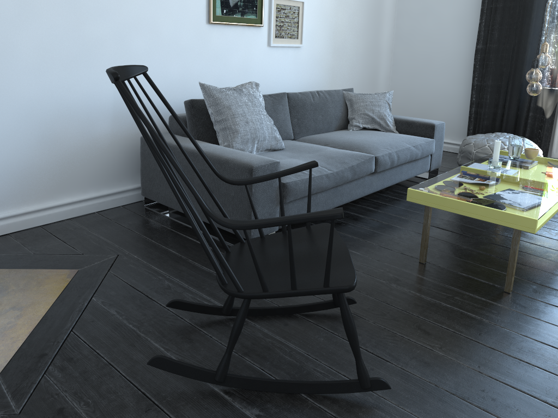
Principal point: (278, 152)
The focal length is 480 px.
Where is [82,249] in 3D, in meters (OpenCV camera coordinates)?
(-1.03, 0.51, 2.52)

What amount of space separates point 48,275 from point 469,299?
1.94 metres

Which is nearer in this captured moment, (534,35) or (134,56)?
(134,56)

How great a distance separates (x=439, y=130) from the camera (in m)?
4.06

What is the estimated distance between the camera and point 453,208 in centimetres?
228

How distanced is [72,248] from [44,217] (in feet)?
1.39

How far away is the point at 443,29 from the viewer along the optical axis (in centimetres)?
511

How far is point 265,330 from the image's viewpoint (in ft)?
6.13

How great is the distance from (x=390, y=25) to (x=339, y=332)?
4.25m

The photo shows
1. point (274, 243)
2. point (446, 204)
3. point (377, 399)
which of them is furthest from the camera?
point (446, 204)

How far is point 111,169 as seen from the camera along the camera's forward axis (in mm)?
3113

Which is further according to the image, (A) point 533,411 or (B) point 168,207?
(B) point 168,207

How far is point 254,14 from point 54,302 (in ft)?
8.55

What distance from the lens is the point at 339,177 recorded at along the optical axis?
9.73 feet

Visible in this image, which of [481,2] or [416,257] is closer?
[416,257]

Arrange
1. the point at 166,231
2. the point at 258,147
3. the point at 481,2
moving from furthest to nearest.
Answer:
the point at 481,2, the point at 258,147, the point at 166,231

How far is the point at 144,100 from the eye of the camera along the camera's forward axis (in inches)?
126

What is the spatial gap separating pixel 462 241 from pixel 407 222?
382 mm

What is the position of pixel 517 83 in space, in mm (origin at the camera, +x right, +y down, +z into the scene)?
(2277, -659, 4583)

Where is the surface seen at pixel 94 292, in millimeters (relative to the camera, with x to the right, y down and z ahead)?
(-810, 616, 2107)

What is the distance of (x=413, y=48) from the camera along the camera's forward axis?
5.36 metres

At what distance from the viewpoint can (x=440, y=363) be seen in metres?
1.71

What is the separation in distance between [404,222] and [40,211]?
2.21 meters
